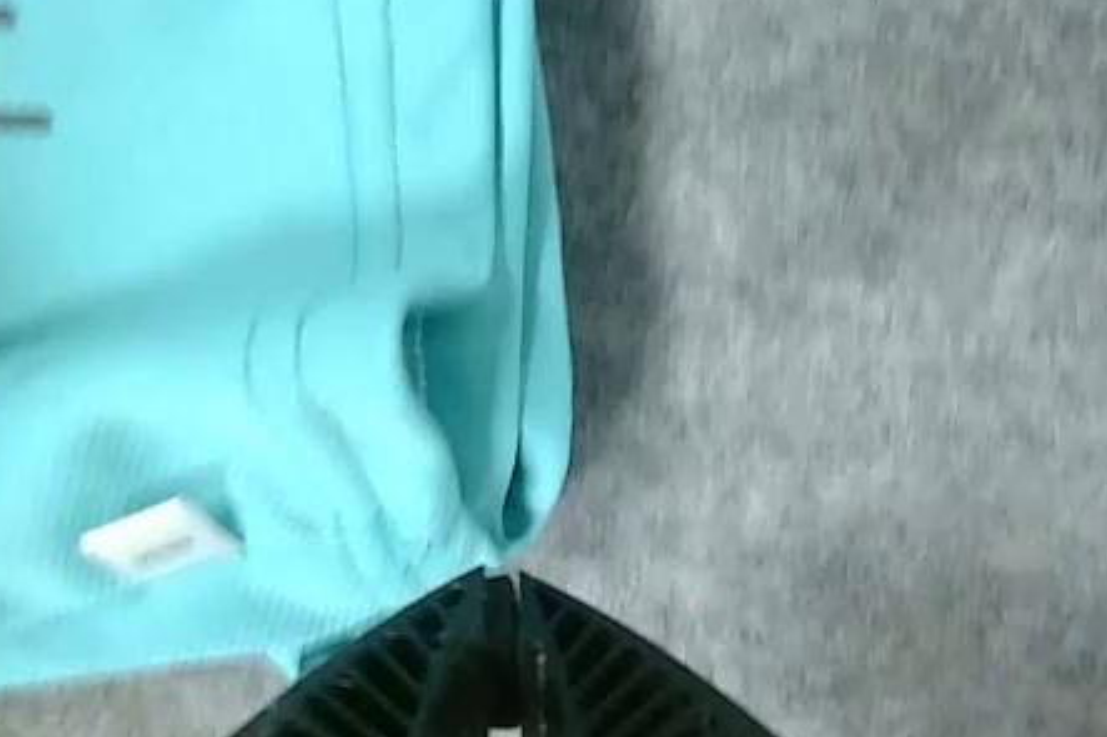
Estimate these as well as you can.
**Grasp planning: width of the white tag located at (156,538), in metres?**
0.010 metres

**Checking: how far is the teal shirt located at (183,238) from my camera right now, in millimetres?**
161 millimetres

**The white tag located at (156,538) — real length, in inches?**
0.8 inches

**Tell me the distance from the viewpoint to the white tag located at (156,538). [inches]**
6.7 inches

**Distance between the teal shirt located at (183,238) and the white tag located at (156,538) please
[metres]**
0.044 metres

